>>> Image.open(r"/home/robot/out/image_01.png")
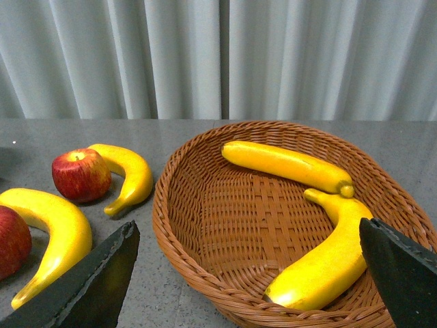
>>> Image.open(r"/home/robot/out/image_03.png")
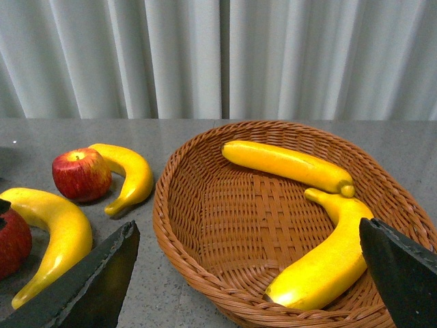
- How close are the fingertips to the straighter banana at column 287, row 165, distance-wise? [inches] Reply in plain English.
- Estimated at 11.2 inches.
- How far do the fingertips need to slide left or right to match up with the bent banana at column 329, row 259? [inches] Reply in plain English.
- 3.2 inches to the right to line up with the bent banana at column 329, row 259.
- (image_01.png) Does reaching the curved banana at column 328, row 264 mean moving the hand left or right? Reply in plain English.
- Should be right.
